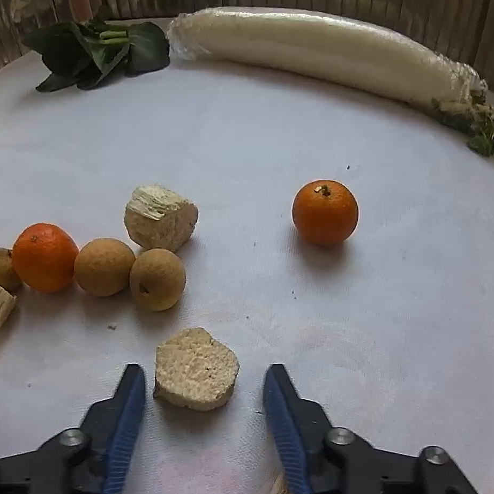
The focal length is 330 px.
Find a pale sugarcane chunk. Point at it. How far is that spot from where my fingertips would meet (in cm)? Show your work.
Where the fingertips would meet: pixel (200, 381), depth ≈ 12.9 cm
Pale sugarcane chunk: pixel (196, 369), depth ≈ 11.5 cm
Ahead = object depth − fingertip depth = 11.5 − 12.9 = -1.4 cm
Right of the fingertips ≈ -0.2 cm
Down from the fingertips ≈ -0.8 cm
Total distance = √(ahead² + right² + down²) = √((-1.4)² + (-0.2)² + (-0.8)²) = 1.6 cm
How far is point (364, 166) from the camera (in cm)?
18.5
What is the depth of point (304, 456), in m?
0.072
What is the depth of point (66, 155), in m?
0.218
